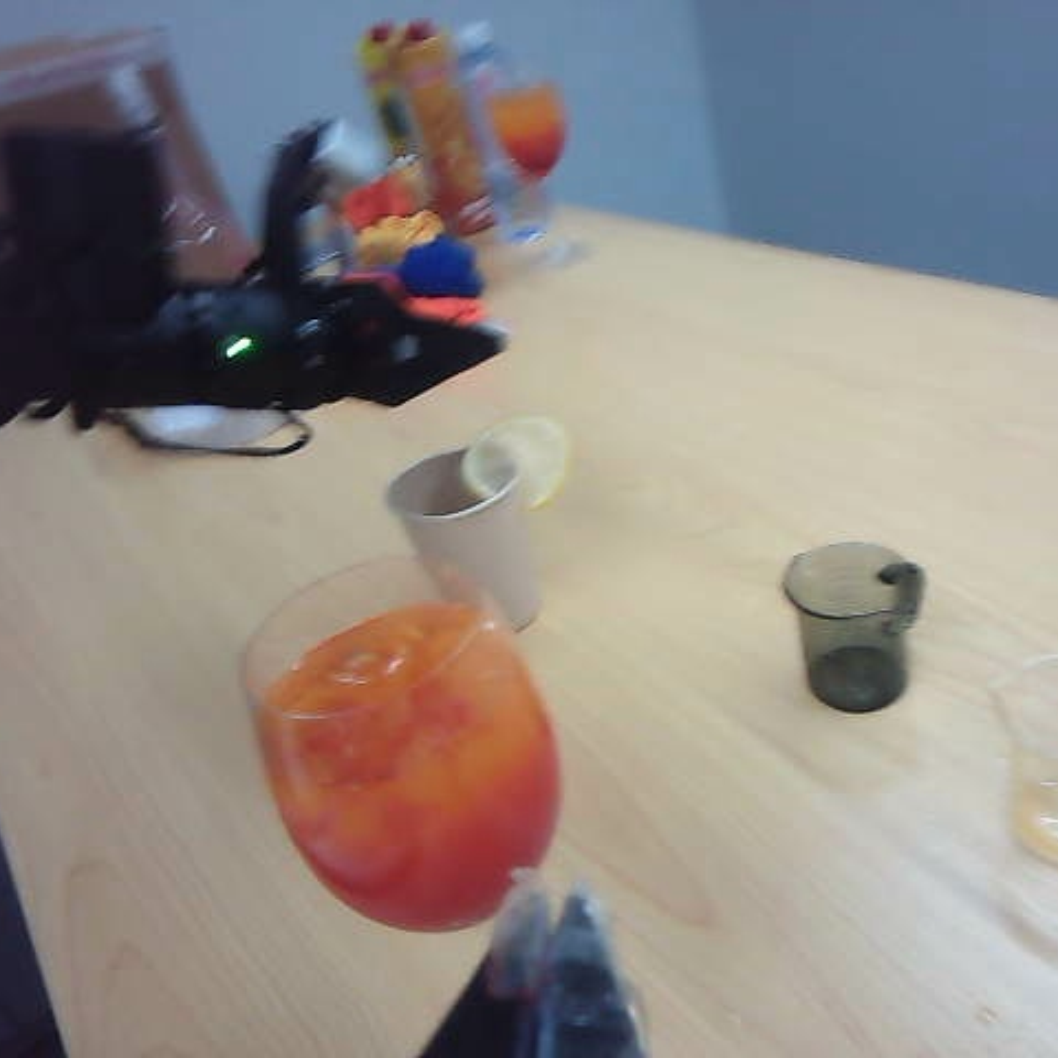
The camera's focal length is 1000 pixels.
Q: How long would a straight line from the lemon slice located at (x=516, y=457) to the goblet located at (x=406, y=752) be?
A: 318 mm
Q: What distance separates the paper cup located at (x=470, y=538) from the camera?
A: 520 mm
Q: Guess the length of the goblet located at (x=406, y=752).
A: 100 mm
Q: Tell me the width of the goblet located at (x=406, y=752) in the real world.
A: 72 mm
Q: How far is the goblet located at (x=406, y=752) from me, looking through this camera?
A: 241 mm
